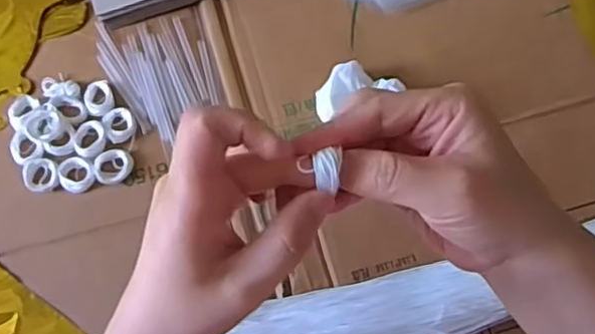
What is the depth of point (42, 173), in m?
0.467
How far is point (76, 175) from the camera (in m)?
0.466
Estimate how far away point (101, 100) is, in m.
0.485
